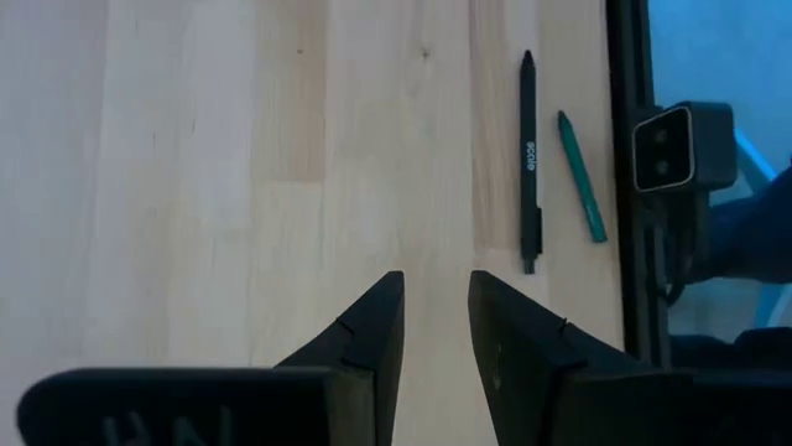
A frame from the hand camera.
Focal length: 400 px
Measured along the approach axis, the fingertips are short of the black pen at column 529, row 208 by 14.5cm.
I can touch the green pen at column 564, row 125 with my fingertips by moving 9.7cm to the right, 2.9cm up and 17.2cm forward.
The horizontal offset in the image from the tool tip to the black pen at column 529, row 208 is 7.1cm to the right.
